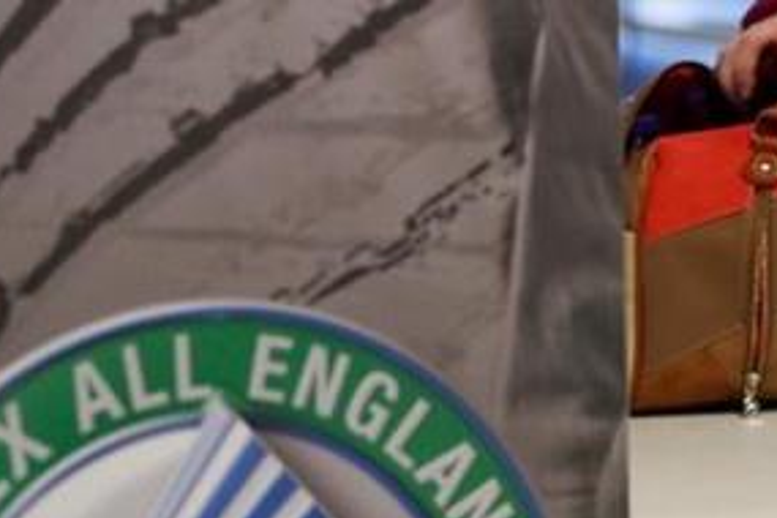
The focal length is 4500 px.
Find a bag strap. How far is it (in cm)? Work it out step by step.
Location: (762, 244)
Endpoints: (751, 415), (772, 104)
Apparent span = sqrt((772 - 751)^2 + (415 - 104)^2) = 312 px
Physical span ≈ 24.7 cm
Depth = focal length * physical span / apparent span = 4500 * 24.7 / 312 = 356.2 cm
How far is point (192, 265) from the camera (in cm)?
202.5
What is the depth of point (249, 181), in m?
2.029
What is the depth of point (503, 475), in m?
2.069
